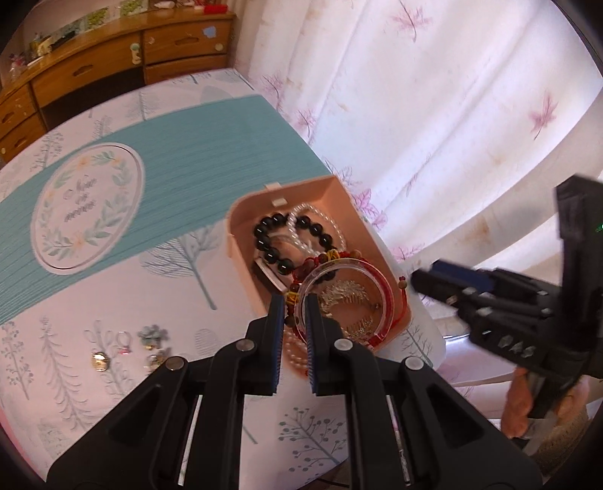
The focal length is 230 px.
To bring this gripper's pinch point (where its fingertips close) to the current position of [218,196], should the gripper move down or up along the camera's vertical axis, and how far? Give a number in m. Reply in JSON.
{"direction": "up", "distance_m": 0.081}

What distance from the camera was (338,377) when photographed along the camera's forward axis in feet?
0.22

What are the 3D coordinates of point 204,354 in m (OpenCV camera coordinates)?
(-0.082, 0.105, 0.177)

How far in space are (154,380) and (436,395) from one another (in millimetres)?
89

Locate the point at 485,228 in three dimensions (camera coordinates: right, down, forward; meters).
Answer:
(0.217, -0.010, 0.198)

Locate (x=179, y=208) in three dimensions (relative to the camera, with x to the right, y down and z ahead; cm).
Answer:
(-12.9, -3.3, 23.4)

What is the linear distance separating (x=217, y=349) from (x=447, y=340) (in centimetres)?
32.2

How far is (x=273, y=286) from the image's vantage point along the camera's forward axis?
20.1 centimetres

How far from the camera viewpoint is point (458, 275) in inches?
5.97

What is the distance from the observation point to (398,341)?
229 mm

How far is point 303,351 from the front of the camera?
0.20 metres

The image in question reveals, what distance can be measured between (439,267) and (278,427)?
0.21 meters

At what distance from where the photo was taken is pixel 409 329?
0.785ft

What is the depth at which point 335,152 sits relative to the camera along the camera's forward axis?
43.7cm

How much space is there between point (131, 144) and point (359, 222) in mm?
328

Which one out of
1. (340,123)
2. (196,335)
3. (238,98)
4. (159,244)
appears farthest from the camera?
(340,123)

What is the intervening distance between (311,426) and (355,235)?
0.21 metres

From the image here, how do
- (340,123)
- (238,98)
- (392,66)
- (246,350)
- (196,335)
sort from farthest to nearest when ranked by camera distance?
(340,123)
(238,98)
(392,66)
(196,335)
(246,350)

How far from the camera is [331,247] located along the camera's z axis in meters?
0.24

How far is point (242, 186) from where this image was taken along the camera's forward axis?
0.27 metres

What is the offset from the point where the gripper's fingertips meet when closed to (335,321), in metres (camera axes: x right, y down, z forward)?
(0.018, 0.002, -0.035)

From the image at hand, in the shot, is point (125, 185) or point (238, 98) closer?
point (125, 185)

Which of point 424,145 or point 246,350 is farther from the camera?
point 424,145

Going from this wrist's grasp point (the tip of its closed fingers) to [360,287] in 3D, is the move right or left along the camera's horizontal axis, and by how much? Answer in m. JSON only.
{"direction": "right", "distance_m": 0.068}

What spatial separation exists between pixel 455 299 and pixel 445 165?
21.6 centimetres

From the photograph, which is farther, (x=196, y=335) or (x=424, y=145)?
(x=424, y=145)

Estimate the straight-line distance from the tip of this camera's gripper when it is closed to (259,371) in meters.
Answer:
0.06
